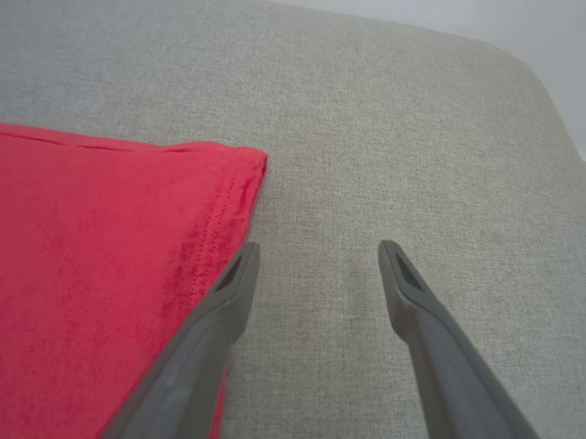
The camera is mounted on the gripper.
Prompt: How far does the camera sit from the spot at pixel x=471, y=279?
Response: Roughly 16.0 centimetres from the viewpoint.

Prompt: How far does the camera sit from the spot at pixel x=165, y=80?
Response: Roughly 20.6 centimetres from the viewpoint.

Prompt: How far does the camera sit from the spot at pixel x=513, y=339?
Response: Roughly 14.6 centimetres from the viewpoint.

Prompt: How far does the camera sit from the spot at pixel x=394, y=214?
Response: Roughly 17.4 centimetres from the viewpoint.

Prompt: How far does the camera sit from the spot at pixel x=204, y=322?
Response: Roughly 7.5 centimetres from the viewpoint.

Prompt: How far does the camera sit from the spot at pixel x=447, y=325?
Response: Roughly 6.8 centimetres from the viewpoint.

